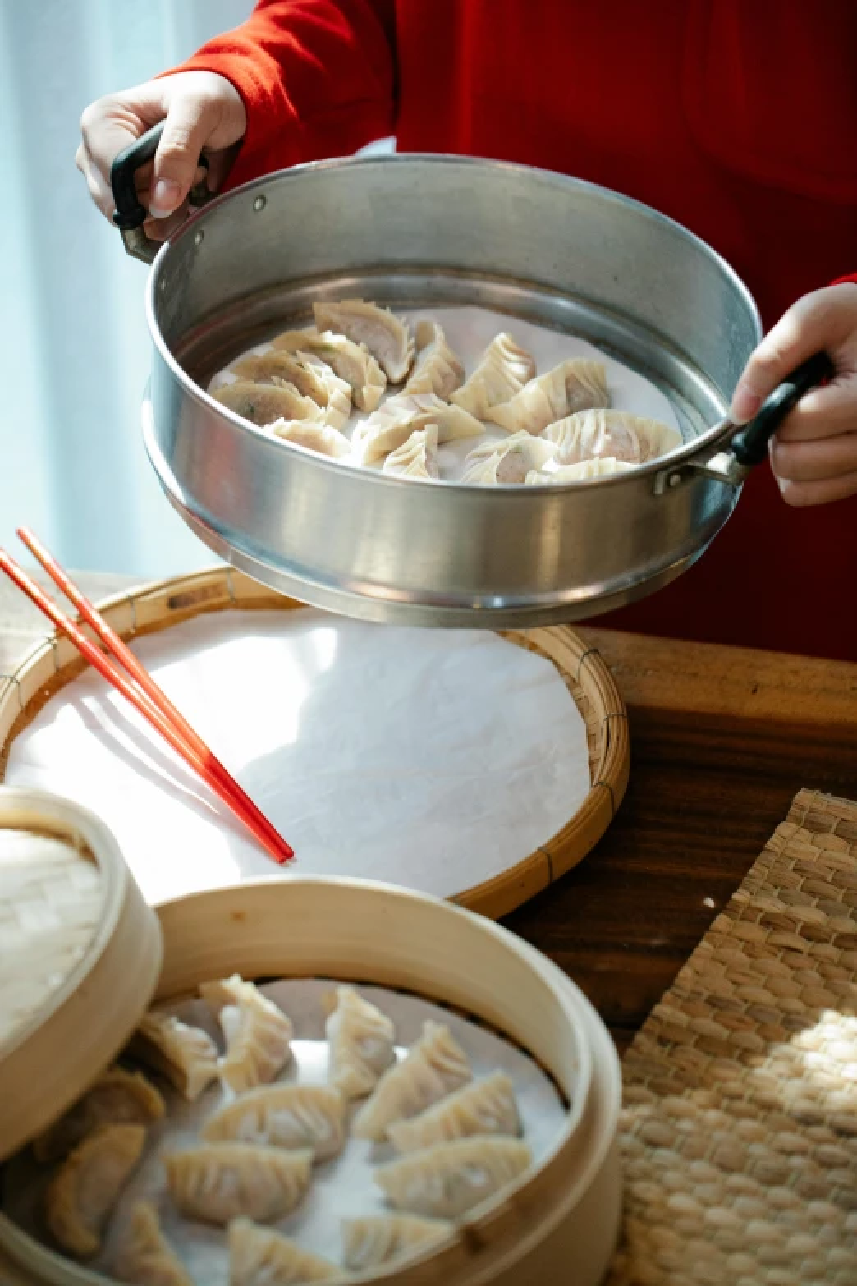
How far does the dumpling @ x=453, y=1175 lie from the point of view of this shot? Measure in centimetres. 84.5 centimetres
